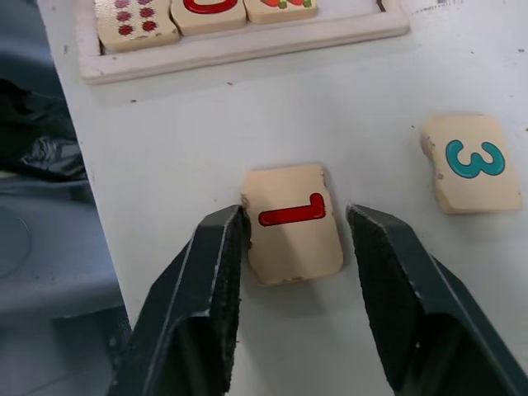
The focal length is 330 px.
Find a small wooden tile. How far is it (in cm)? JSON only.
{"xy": [475, 175], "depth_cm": 10.8}
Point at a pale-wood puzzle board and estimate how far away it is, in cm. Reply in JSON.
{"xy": [331, 28], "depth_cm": 12.6}
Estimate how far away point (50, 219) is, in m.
0.256
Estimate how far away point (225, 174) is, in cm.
10.7
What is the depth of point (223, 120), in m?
0.114
